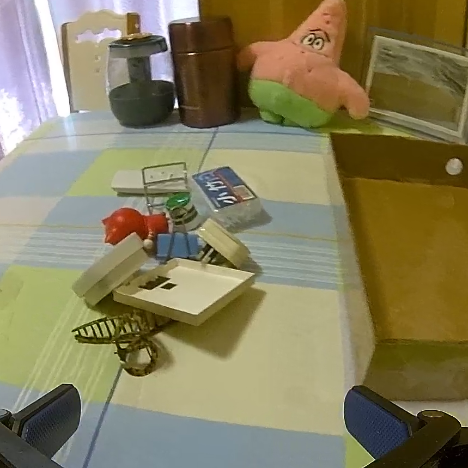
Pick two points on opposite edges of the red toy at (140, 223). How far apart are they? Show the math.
Physical size ≈ 6.5 cm
Edges: (104, 228), (167, 220)
Size in pixels = √((167 − 104)² + (228 − 220)²) = 64 px
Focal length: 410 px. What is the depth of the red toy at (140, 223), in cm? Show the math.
Depth = focal length × physical size / size in pixels = 410 × 6.5 / 64 = 41.6 cm
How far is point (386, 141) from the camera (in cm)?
45.5
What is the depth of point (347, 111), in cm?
65.0
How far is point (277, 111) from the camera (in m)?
0.623
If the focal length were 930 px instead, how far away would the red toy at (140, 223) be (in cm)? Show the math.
Depth = focal length × physical size / size in pixels = 930 × 6.5 / 64 = 94.5 cm
